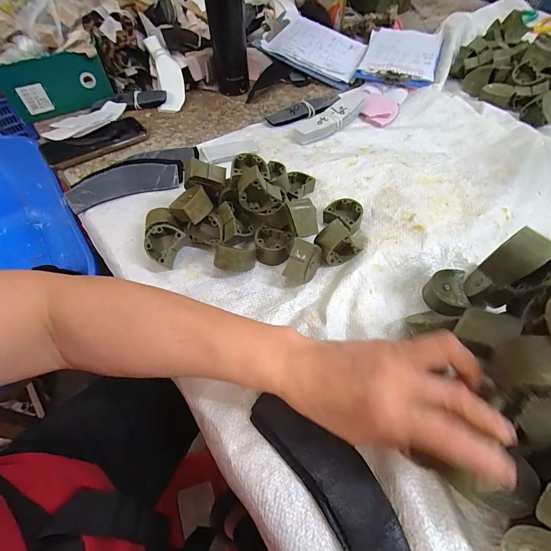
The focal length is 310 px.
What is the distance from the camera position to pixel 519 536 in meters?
0.20

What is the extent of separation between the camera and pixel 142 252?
1.256 feet

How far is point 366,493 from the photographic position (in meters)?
0.23

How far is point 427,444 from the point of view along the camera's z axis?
0.17 metres

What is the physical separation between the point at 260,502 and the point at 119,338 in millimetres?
167

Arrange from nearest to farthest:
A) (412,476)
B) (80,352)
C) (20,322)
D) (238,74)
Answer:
1. (20,322)
2. (80,352)
3. (412,476)
4. (238,74)

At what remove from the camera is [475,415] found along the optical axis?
0.594 feet

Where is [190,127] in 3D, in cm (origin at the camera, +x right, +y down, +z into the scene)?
(-15.2, -26.7, 55.8)

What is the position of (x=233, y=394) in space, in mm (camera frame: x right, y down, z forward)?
(-39, 110, 285)

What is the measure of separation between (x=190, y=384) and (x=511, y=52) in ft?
2.73

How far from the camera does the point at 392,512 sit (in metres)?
0.23

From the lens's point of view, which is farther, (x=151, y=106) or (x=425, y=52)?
(x=425, y=52)

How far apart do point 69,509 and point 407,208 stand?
0.47 meters

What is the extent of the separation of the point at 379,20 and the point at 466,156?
555mm

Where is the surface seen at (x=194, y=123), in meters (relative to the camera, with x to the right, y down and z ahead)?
(-0.146, -0.277, 0.562)

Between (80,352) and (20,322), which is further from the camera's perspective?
(80,352)

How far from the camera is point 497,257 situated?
0.869ft

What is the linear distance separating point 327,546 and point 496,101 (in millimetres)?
701

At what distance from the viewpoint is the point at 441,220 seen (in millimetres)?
381

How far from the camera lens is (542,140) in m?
0.47

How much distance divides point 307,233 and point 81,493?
0.32 m

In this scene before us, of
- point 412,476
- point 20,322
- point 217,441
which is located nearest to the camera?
point 20,322

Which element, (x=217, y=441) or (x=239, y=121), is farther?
(x=239, y=121)
